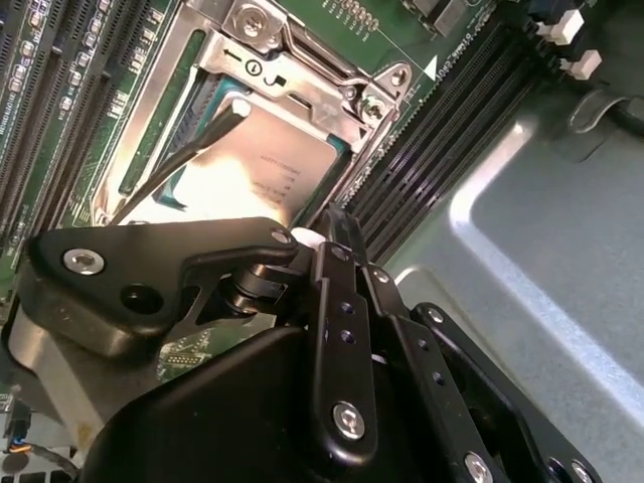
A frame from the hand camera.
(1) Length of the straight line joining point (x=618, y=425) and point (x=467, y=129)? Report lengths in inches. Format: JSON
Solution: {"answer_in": 4.3}
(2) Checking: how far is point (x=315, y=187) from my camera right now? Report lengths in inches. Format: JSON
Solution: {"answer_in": 5.3}
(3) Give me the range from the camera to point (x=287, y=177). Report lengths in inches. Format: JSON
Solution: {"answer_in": 5.0}
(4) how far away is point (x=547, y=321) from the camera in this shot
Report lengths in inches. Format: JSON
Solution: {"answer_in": 5.5}
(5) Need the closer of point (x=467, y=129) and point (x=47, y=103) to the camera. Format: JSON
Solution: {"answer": "point (x=47, y=103)"}
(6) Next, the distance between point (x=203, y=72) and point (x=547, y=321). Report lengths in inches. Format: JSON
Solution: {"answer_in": 5.4}
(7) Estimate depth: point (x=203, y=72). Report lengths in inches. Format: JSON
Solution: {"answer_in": 4.0}
